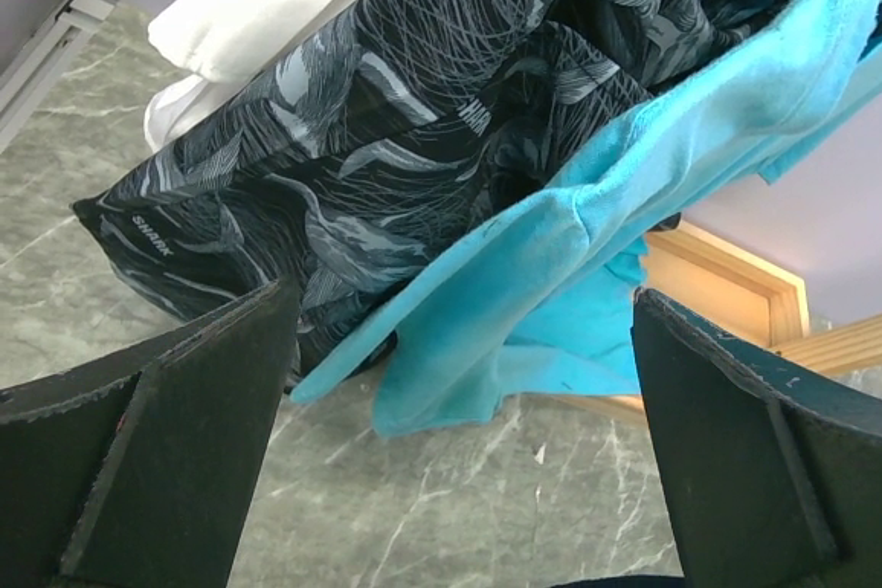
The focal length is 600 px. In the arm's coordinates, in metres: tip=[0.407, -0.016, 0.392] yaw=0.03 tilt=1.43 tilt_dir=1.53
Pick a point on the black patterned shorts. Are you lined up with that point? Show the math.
Black patterned shorts: at (382, 161)
Spot straight below the gripper: (245, 475)
Gap right in the picture ~ -0.013 m, after correcting for the viewing angle (in raw pixels, the point is right of the landing spot)
Gap up in the picture ~ 0.066 m
Picture right, in the arm's axes = (cos(yaw), sin(yaw)) = (cos(0.03), sin(0.03)) = (1.000, 0.030)
Picture up, in the arm's axes = (-sin(yaw), cos(yaw)) = (-0.030, 1.000)
Move = gap right * picture right + gap up * picture up = -0.013 * (1.000, 0.030) + 0.066 * (-0.030, 1.000) = (-0.015, 0.066) m
Target = tip + move = (0.407, -0.016) + (-0.015, 0.066) = (0.392, 0.050) m
Length of the move = sqrt((-0.015)**2 + 0.066**2) = 0.068 m
Lined up (within 0.02 m)? 0.068 >= 0.02, so no
